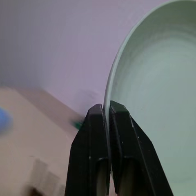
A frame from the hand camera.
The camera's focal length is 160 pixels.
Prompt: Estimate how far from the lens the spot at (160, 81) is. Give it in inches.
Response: 5in, roughly.

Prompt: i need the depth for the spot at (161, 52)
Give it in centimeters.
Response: The spot at (161, 52) sits about 13cm away.

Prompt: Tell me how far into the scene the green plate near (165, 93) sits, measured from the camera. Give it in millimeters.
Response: It's 132mm away.

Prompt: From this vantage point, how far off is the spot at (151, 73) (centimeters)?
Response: I'd say 13cm.

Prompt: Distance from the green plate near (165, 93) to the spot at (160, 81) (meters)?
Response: They're about 0.01m apart.

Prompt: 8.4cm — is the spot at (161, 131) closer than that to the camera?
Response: no

